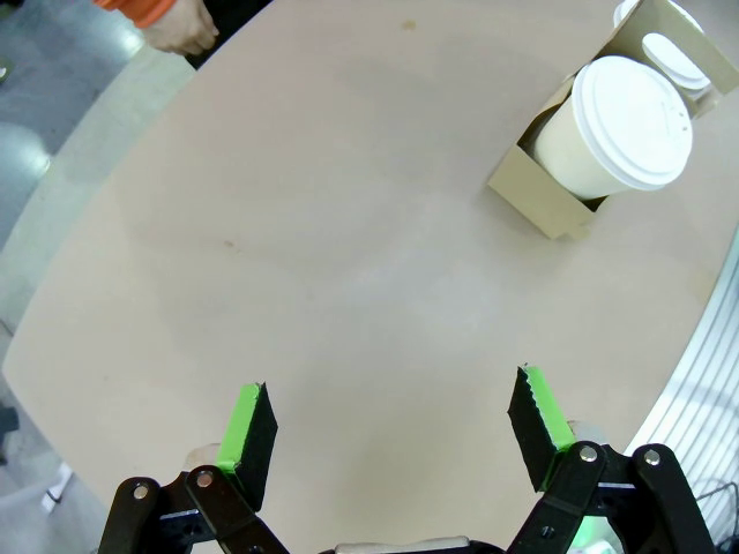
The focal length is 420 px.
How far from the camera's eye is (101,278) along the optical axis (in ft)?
1.264

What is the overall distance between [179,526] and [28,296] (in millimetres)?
1913

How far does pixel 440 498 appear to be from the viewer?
1.145ft

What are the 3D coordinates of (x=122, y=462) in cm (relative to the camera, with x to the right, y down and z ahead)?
(-26.2, 19.1, 36.3)

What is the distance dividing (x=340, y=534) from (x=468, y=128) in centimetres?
41.3

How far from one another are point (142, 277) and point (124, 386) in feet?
0.376

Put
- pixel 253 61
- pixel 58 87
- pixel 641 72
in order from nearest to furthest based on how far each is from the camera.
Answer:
pixel 641 72 < pixel 253 61 < pixel 58 87

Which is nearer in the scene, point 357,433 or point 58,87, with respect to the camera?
point 357,433

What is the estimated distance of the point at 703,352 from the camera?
488 mm

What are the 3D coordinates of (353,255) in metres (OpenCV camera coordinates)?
(-0.014, -0.025, 0.378)

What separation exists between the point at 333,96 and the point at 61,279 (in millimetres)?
365

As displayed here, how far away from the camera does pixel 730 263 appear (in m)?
0.496

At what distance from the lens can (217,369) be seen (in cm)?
37.1

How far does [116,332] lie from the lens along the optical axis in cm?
37.8

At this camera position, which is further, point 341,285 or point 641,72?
point 341,285

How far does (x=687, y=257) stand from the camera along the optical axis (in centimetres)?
36.4

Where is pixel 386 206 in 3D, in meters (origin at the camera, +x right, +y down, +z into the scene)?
(0.016, -0.071, 0.382)

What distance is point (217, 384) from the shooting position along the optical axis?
0.369 meters

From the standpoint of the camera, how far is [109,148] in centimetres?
140.9

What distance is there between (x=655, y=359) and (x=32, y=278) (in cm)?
201.2

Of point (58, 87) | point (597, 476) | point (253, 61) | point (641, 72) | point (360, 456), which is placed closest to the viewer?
point (597, 476)

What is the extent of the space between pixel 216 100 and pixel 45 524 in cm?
212.4

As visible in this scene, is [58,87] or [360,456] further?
[58,87]
